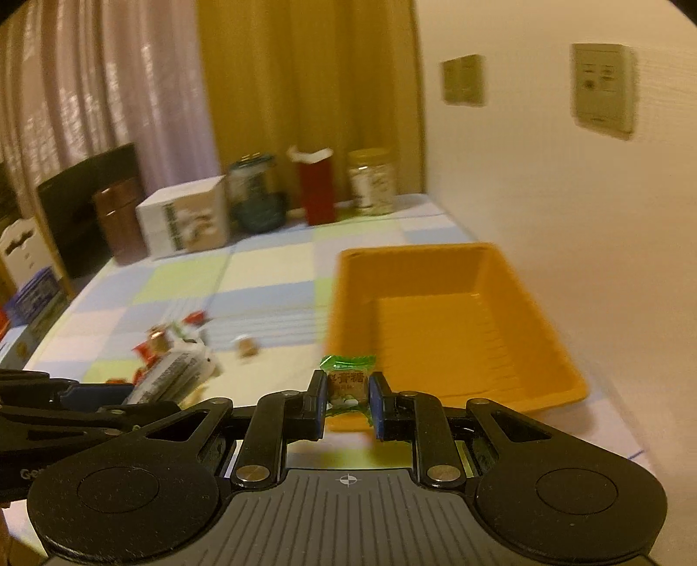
Is the separation between the surface at 479,426 and the camera under 4.8 inches? Answer yes or no. Yes.
Determine the distance from the surface at 536,399 to the surface at 433,412. Report lengths in inches. Round it. 7
The surface at 536,399 is how far from the camera (inches)? Round it. 8
What's the distance from my viewpoint to the surface at 479,233 (inches)? Round it. 21
What's the camera's distance to the surface at 433,412 (inches)? Round it. 3
